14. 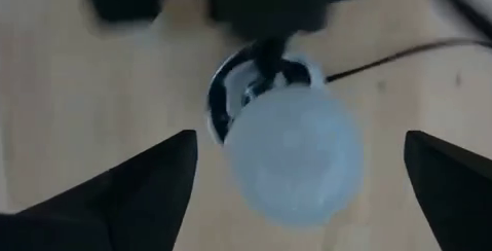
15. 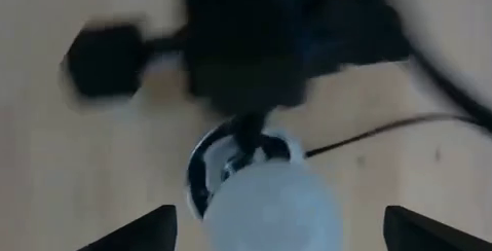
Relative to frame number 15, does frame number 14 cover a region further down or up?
Down
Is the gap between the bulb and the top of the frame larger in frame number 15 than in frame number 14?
Yes
